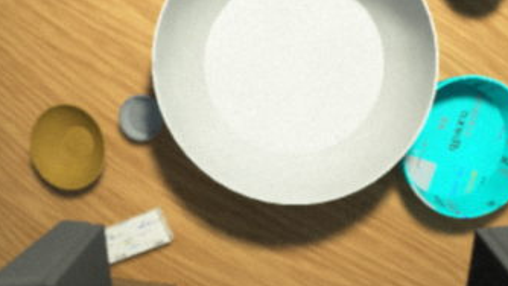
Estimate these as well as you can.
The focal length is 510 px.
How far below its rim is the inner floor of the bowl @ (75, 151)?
3 cm
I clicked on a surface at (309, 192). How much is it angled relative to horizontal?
87°
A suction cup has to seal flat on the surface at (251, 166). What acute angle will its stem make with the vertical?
77°
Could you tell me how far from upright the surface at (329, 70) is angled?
90°
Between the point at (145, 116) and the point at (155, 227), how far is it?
13 cm
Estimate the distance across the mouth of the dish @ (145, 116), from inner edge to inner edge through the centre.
5 cm
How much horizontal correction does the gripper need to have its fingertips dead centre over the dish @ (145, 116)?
16 cm
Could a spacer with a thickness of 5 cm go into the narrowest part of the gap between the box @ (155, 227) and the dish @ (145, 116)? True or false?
True
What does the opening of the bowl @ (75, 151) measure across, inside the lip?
9 cm
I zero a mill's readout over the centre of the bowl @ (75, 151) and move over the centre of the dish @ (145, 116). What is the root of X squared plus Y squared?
9 cm
